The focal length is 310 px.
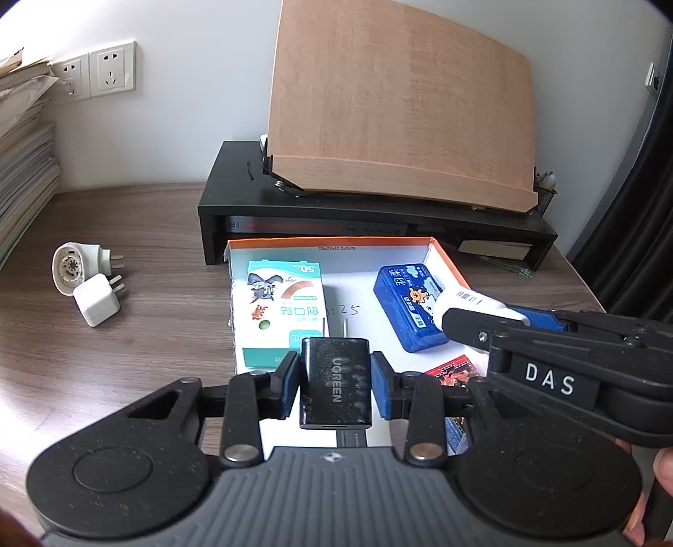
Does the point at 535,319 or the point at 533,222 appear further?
the point at 533,222

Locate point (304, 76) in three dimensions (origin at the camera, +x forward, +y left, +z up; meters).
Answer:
(0.286, 0.034, 0.231)

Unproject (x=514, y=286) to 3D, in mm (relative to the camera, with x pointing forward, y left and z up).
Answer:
(399, -257, 2)

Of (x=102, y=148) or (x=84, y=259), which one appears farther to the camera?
(x=102, y=148)

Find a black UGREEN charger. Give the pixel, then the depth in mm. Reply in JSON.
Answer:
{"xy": [335, 385], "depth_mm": 138}

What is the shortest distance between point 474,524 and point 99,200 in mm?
571

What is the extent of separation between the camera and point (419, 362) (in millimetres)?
284

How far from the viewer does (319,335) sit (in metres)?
0.249

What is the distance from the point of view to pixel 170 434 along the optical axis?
6.1 cm

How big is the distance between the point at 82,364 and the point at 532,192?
58.9 cm

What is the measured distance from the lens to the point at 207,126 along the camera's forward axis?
408 mm

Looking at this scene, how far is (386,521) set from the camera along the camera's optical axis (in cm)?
4.2

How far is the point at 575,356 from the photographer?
0.241 feet

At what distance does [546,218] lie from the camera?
2.148ft

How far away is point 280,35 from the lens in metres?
0.263

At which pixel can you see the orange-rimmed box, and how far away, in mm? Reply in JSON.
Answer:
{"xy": [332, 241], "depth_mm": 319}

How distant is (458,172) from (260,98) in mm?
302

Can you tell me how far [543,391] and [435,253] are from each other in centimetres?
27.8
